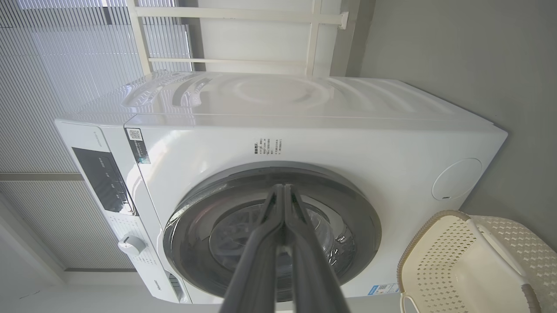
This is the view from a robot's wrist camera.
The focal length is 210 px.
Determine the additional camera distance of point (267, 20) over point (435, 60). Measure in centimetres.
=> Point (267, 20) is 39.5 cm farther back.
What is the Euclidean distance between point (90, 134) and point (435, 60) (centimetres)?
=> About 79.8 cm apart.
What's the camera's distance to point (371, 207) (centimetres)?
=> Estimated at 39.4 cm.
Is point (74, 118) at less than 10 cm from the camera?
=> No
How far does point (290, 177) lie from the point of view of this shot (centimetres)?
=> Roughly 34.2 cm from the viewpoint.
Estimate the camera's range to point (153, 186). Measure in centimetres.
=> That's 38.0 cm.
